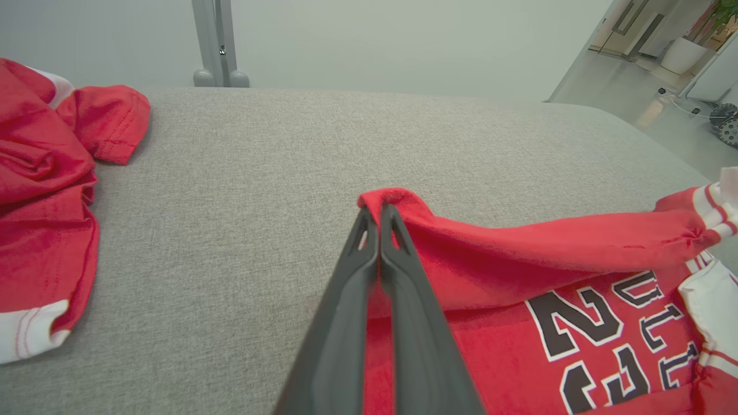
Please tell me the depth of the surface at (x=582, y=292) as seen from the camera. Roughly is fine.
0.20 meters
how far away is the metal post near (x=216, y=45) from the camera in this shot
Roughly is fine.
0.53 meters
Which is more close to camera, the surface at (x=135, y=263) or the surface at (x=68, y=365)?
the surface at (x=68, y=365)
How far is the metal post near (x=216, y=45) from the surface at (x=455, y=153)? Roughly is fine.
0.52 meters
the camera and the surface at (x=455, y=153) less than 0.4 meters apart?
yes
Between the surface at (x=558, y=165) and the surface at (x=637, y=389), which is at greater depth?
the surface at (x=558, y=165)
